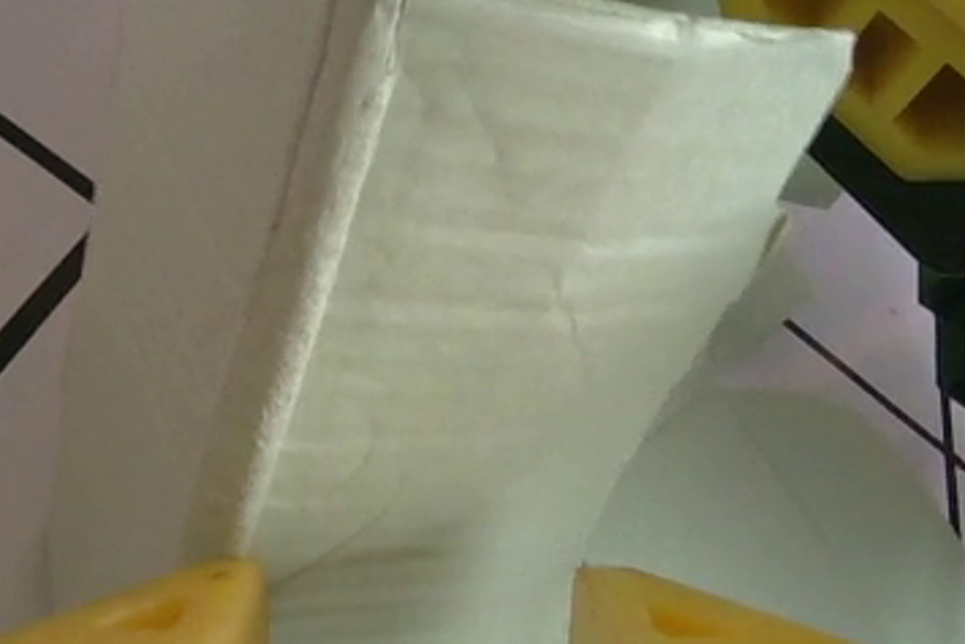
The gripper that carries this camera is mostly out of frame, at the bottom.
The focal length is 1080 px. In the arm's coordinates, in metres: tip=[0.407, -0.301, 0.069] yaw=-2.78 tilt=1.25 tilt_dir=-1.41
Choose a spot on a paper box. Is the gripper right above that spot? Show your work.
Paper box: pixel (463, 248)
Where the gripper would land: (418, 617)
Error right in the picture: about -0.018 m (measured in the arm's xy plane; from this camera angle, the point appears right of the landing spot)
Error up in the picture: about 0.010 m
Picture right, in the arm's axes = (cos(yaw), sin(yaw)) = (cos(-2.78), sin(-2.78)) = (-0.935, -0.354)
Picture up, in the arm's axes = (-sin(yaw), cos(yaw)) = (0.354, -0.935)
Move = error right * picture right + error up * picture up = -0.018 * (-0.935, -0.354) + 0.010 * (0.354, -0.935) = (0.020, -0.003) m
Target = tip + move = (0.407, -0.301) + (0.020, -0.003) = (0.427, -0.304) m
Length of the move = sqrt(0.020^2 + (-0.003)^2) = 0.02022 m
Lined up (within 0.02 m)? 0.02022 >= 0.02, so no
